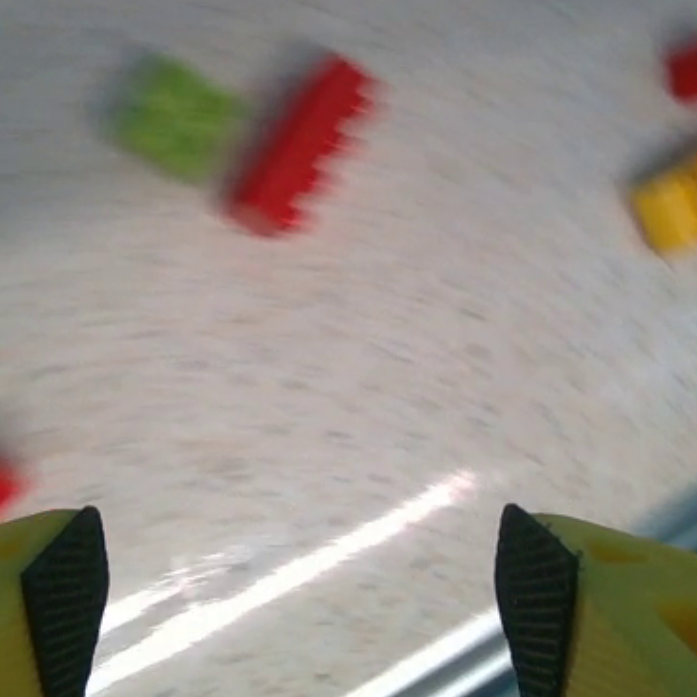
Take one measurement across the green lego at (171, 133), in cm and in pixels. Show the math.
Physical size ≈ 3.3 cm
Edge pixels: (155, 163), (202, 79)
Apparent size = √((202 - 155)² + (163 - 79)²) = 96 px
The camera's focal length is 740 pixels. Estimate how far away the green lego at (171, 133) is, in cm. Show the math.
Depth = focal length · physical size / apparent size = 740 · 3.3 / 96 = 25.4 cm
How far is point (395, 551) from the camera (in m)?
0.280
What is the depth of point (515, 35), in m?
0.313
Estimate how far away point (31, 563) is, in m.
0.072
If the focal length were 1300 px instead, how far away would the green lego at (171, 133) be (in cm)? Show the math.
Depth = focal length · physical size / apparent size = 1300 · 3.3 / 96 = 44.7 cm
